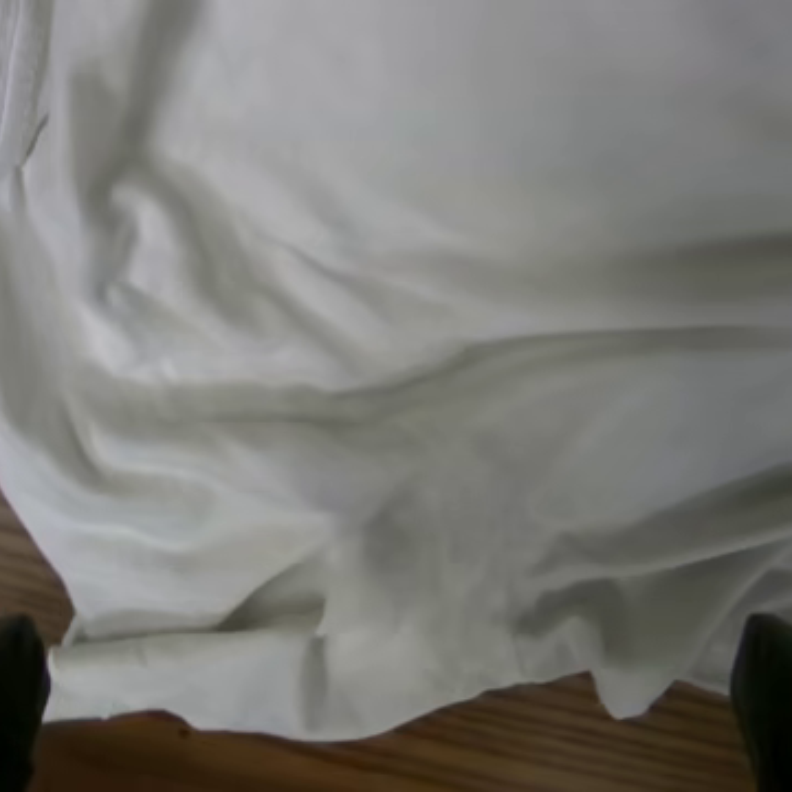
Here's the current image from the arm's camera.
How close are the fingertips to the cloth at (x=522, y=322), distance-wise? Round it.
About 4 inches.
